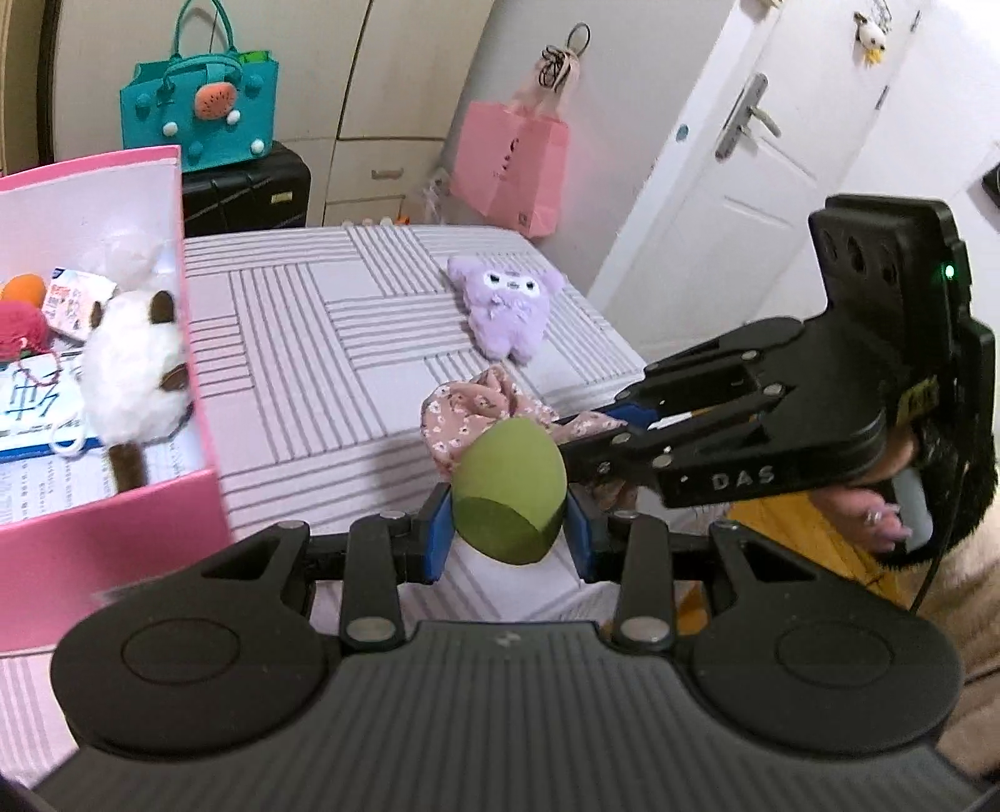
(1) A puck slides from the teal felt bag at (210, 105) horizontally toward the right border of the image. Will it go over the image's central vertical line?
Solution: yes
(2) If the robot grabbed at the view's centre and missed the teal felt bag at (210, 105), on which side of the teal felt bag at (210, 105) did that attempt land, left or right?
Solution: right
(3) Suppose we store range-from-camera for the purple plush at (508, 303) and the green egg-shaped sponge at (508, 480). Which gets the minimum of the two ranges, the purple plush at (508, 303) or the green egg-shaped sponge at (508, 480)?
Solution: the green egg-shaped sponge
(4) If a flash went off at the camera, which object would its light reach last, the purple plush at (508, 303) or the green egg-shaped sponge at (508, 480)?
Solution: the purple plush
